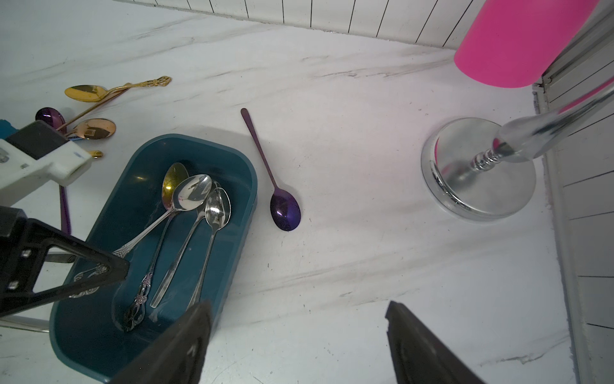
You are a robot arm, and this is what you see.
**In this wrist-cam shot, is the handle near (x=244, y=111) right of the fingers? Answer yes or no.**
No

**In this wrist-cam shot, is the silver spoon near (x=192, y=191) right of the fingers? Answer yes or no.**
No

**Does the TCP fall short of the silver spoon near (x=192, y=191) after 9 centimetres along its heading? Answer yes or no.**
Yes

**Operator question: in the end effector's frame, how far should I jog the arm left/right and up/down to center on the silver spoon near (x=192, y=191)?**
5.6 inches to the left / 1.5 inches down

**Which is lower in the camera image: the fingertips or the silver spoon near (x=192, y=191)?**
The fingertips

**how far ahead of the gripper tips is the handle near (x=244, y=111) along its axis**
About 12.5 inches

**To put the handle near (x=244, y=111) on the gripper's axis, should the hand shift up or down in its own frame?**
Up

